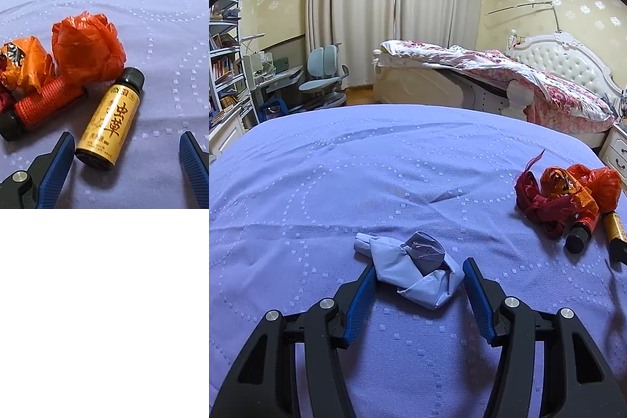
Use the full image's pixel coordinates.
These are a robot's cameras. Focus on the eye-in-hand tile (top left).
(1) will need to grip the orange bags located at <87, 47>, how wide is it
A. 4.1 centimeters B. 7.3 centimeters
Solution: A
(2) Depth reading at the orange bags located at <87, 47>?
A. 11.8 centimeters B. 29.2 centimeters C. 18.5 centimeters
Solution: A
